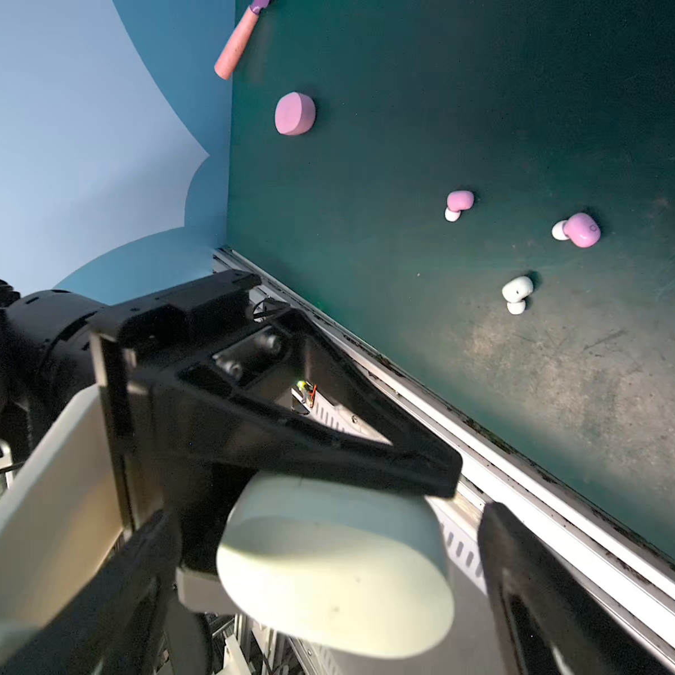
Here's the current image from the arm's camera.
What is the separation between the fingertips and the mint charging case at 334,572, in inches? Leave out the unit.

0.4

